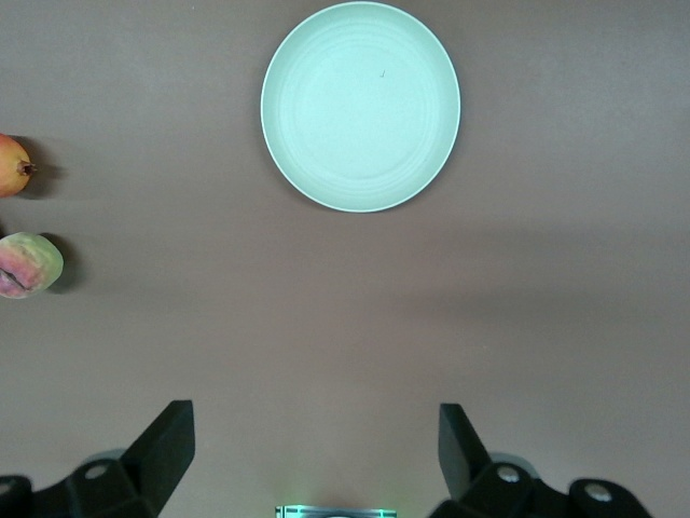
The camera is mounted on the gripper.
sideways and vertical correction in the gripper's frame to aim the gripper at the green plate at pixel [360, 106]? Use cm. right: 2.9 centimetres, then up: 20.1 centimetres
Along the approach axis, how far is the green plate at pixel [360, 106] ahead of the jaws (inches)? 13.7 inches
